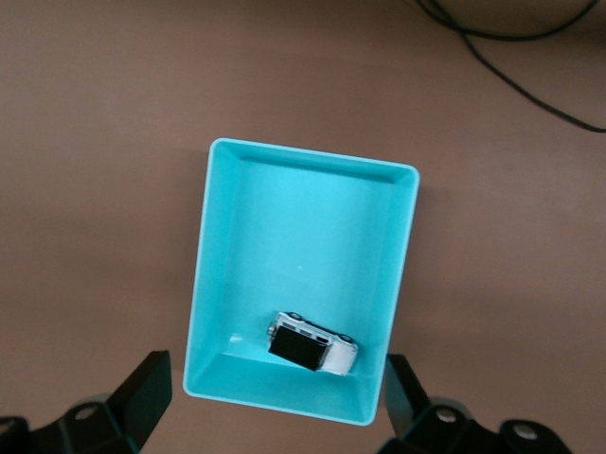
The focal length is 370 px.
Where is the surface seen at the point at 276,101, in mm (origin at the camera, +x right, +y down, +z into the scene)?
(-33, -148, 428)

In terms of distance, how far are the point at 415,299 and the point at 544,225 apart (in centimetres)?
17.7

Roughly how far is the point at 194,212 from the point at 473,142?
0.343 m

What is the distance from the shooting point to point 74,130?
43.9 centimetres

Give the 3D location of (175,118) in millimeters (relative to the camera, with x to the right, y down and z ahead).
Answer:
(-154, -130, 433)

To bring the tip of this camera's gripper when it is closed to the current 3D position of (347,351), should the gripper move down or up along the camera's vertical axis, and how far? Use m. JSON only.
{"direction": "down", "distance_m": 0.083}

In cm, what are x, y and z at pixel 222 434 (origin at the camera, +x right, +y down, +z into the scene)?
(-10.9, 27.0, 47.5)

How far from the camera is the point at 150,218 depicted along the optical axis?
445mm

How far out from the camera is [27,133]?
441mm

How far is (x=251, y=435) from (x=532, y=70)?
22.23 inches

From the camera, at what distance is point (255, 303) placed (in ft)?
1.493

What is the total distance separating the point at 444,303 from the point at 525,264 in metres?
0.107

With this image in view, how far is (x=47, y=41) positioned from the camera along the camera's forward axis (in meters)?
0.431

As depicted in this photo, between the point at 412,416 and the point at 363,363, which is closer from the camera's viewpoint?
the point at 412,416

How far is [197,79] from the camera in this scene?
16.84 inches

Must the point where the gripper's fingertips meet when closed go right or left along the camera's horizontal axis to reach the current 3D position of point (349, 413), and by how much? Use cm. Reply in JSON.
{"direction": "right", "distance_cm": 5.7}

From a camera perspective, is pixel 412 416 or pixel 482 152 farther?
pixel 482 152

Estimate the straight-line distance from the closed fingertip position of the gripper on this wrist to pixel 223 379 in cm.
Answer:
28.6

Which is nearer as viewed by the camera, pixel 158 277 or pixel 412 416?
pixel 412 416

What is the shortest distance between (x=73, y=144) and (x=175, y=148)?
0.126 metres

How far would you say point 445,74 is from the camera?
42.1 centimetres

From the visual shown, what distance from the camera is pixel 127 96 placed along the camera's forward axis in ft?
1.418

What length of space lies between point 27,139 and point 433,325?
0.547 meters

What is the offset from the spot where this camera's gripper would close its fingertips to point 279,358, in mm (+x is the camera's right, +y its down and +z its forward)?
(-21, 105, 299)

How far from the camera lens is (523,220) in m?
0.435
